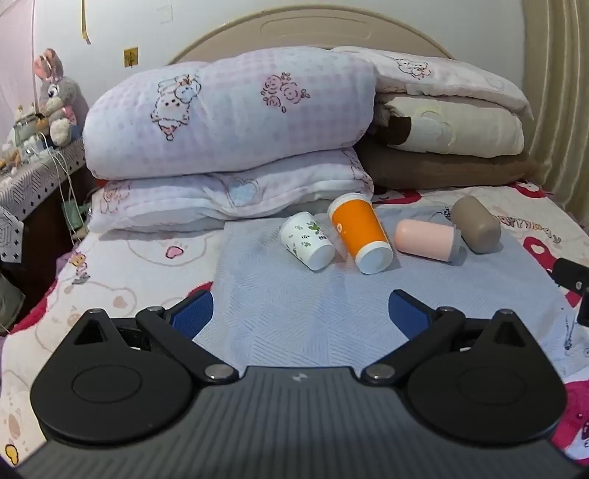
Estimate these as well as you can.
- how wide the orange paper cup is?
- approx. 69 millimeters
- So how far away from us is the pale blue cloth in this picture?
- approx. 378 millimeters
